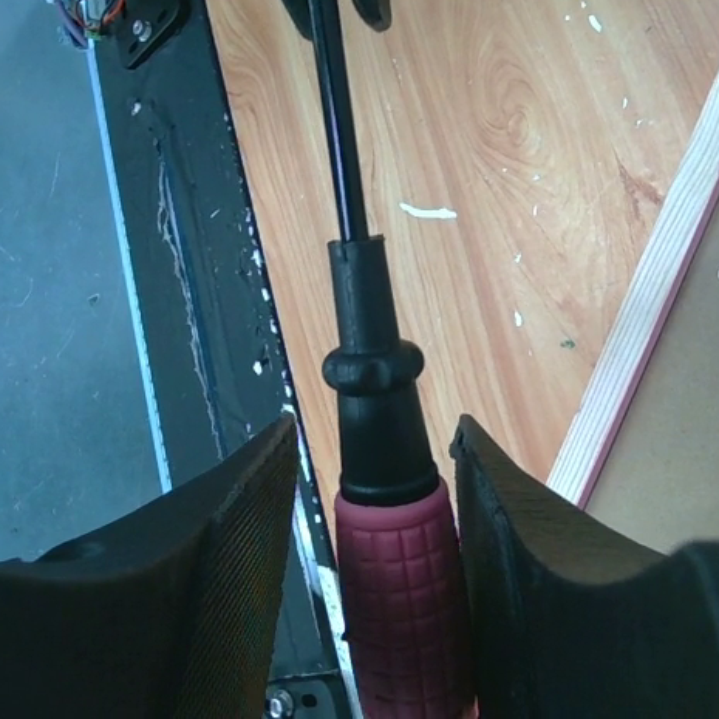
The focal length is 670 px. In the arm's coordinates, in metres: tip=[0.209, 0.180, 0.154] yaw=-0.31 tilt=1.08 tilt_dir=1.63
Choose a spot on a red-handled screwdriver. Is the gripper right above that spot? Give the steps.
Red-handled screwdriver: pixel (396, 534)
Where the gripper would land: (573, 422)
Error right in the image: about 0.031 m (measured in the arm's xy plane; from this camera angle, the point appears left of the landing spot)
Error up in the image: about -0.014 m
Image right, in the arm's axes = (cos(yaw), sin(yaw)) = (cos(-0.31), sin(-0.31)) = (0.952, -0.305)
Image up, in the arm's axes = (-sin(yaw), cos(yaw)) = (0.305, 0.952)
Move = error right * image right + error up * image up = 0.031 * (0.952, -0.305) + (-0.014) * (0.305, 0.952) = (0.025, -0.023) m
New position = tip + move = (0.209, 0.180) + (0.025, -0.023) = (0.234, 0.157) m
Length of the move = sqrt(0.025^2 + (-0.023)^2) = 0.034 m
Lined up (within 0.02 m)? 0.034 >= 0.02, so no
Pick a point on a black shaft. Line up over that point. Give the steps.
Black shaft: pixel (323, 6)
Where the gripper would land: (573, 422)
Error right in the image: about 0.028 m (measured in the arm's xy plane; from this camera angle, the point appears left of the landing spot)
Error up in the image: about 0.064 m
Image right, in the arm's axes = (cos(yaw), sin(yaw)) = (cos(-0.31), sin(-0.31)) = (0.952, -0.305)
Image up, in the arm's axes = (-sin(yaw), cos(yaw)) = (0.305, 0.952)
Move = error right * image right + error up * image up = 0.028 * (0.952, -0.305) + 0.064 * (0.305, 0.952) = (0.046, 0.052) m
New position = tip + move = (0.209, 0.180) + (0.046, 0.052) = (0.255, 0.232) m
Length of the move = sqrt(0.046^2 + 0.052^2) = 0.069 m
Lined up before moving (within 0.02 m)? 0.069 >= 0.02, so no
